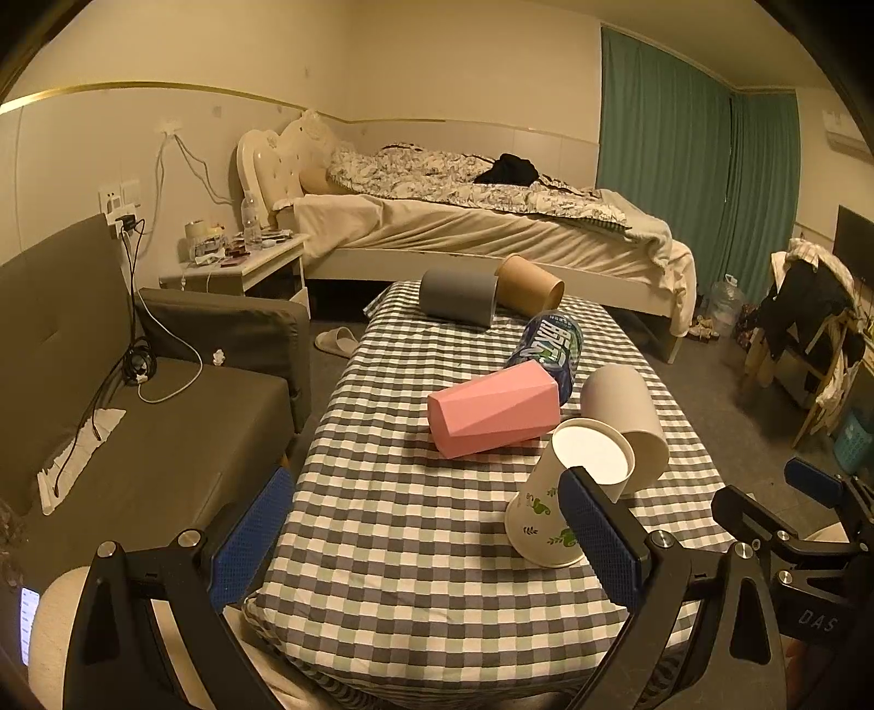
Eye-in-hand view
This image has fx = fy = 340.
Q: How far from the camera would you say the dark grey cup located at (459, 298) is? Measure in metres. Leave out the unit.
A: 0.425
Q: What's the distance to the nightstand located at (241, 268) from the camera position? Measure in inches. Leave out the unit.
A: 32.5
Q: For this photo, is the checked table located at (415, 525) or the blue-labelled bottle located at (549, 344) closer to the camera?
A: checked table
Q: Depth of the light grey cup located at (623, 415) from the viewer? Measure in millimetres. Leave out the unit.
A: 210
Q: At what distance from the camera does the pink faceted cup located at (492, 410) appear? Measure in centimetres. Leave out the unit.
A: 23.9
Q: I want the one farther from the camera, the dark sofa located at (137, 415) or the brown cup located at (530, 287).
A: dark sofa
